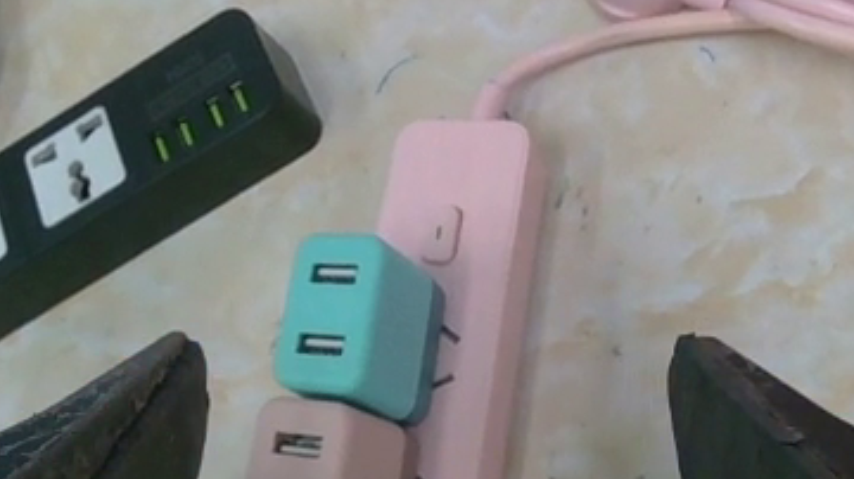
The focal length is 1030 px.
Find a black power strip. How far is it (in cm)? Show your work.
Pixel: (186, 131)
Edges: (52, 122), (135, 255)
Span in pixels = √((135 - 52)² + (255 - 122)²) = 157 px
Actual span ≈ 5.5 cm
Distance = focal length × actual span / span in pixels = 1030 × 5.5 / 157 = 36.1 cm
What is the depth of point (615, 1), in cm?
33.3
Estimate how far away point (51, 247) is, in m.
0.34
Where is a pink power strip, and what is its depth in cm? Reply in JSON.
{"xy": [466, 186], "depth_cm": 30.4}
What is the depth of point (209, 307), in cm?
35.0
